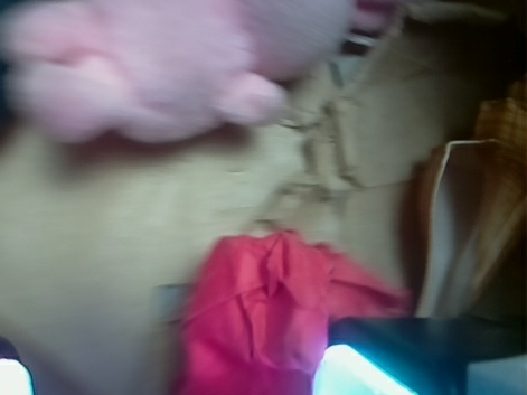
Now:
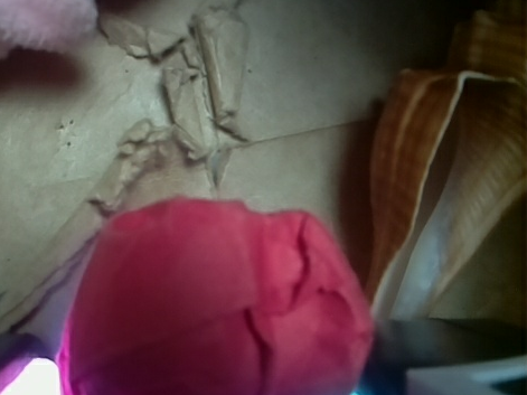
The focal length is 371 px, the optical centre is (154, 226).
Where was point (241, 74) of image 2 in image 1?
[357, 142]
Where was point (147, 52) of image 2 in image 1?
[297, 124]
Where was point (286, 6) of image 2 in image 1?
[389, 94]
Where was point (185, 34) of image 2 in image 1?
[319, 112]
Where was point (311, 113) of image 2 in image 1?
[404, 171]
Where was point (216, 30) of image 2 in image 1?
[346, 112]
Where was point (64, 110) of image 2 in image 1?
[237, 160]
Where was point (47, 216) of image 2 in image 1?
[222, 231]
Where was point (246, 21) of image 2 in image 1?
[361, 105]
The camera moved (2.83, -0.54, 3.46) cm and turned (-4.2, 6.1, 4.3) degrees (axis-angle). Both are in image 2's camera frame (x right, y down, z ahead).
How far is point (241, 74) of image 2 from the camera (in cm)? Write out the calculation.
In image 1: (357, 142)
Lens distortion: too large to triangulate
Estimated depth: about 7.6 cm
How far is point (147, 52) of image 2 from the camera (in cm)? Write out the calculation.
In image 1: (297, 124)
Lens distortion: small
Corrected for the turn = (297, 124) rotated by (4.2, -6.1, -4.3) degrees = (247, 89)
Parallax in x = 247 - 147 = 100 px
Pixels from centre = 247 - 154 = 93 px
Depth = (focal length * move right - pixels from centre * move ahead) / parallax = (371 * 2.83 - 93 * 3.46) / 100 = (1049.93 - 321.78) / 100 = 728.15 / 100 = 7.3 cm
